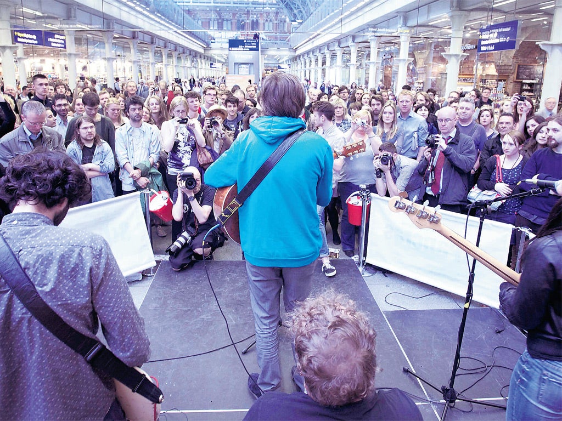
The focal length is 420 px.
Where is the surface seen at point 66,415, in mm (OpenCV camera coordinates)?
(-695, 663, 1355)

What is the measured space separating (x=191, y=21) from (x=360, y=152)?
13.1 m

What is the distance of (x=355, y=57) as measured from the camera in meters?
22.3

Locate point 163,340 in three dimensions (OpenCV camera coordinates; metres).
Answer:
(-0.89, 0.99, 3.18)

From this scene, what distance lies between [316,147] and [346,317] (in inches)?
42.3

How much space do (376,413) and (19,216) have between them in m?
1.21

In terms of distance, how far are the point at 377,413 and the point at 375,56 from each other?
66.5 feet

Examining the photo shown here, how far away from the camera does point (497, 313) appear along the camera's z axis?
11.9 ft

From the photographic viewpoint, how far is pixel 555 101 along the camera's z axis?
22.9ft

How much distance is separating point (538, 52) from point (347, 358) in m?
11.4

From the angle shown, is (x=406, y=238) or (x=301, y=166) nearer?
(x=301, y=166)

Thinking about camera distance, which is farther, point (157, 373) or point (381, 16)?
point (381, 16)

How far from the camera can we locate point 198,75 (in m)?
37.2

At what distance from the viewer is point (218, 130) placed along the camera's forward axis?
4703mm

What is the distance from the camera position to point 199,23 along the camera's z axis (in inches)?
594

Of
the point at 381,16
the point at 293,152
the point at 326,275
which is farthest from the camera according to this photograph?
the point at 381,16

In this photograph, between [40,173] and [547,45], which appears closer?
[40,173]

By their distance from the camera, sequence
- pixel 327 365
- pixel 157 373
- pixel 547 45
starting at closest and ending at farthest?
1. pixel 327 365
2. pixel 157 373
3. pixel 547 45

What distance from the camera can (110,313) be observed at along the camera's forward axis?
1.36 meters

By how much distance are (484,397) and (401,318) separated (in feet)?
3.25

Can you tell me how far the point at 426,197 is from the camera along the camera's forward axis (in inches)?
179

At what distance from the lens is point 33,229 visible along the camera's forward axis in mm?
1275

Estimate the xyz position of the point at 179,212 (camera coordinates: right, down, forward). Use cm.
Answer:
(-99, 2, 409)
